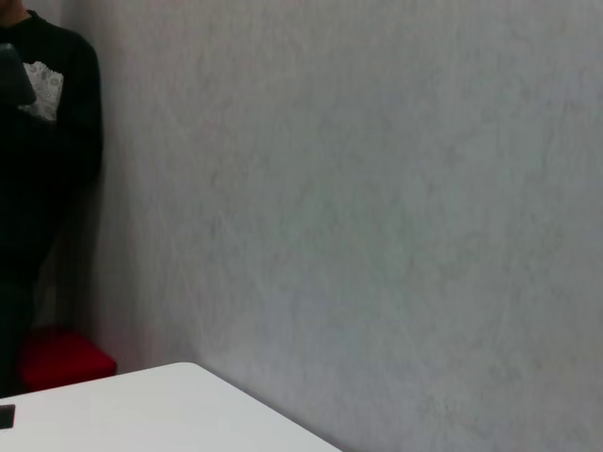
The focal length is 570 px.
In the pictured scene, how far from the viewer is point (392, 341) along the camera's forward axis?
65.8 cm

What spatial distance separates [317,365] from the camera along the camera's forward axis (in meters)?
0.76

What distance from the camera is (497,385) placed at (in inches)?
21.96

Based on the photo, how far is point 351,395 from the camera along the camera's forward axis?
71.3 centimetres

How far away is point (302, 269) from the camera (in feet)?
2.56

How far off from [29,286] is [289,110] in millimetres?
810

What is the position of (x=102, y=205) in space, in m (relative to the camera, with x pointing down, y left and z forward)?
(-0.051, 0.492, 1.374)

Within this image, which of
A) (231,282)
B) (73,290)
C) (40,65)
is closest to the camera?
(231,282)

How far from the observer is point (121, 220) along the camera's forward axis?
1.28 m

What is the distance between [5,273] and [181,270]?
0.43 meters

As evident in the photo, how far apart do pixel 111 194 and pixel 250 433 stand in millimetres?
753

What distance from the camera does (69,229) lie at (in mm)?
1562

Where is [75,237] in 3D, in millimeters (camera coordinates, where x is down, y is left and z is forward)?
(28, 614, 1522)

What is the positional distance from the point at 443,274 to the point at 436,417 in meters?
0.15

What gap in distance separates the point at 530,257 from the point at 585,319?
0.07 metres

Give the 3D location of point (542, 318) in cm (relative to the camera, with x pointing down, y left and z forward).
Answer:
(8.3, -21.3, 52.2)

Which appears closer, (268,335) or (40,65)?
(268,335)

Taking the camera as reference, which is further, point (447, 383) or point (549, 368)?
point (447, 383)

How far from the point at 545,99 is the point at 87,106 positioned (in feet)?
3.63

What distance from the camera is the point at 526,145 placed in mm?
538

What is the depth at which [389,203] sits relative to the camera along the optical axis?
66.3 cm

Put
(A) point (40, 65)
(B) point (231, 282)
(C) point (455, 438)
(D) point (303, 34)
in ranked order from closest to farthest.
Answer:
(C) point (455, 438) < (D) point (303, 34) < (B) point (231, 282) < (A) point (40, 65)

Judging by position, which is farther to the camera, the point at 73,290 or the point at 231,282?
the point at 73,290
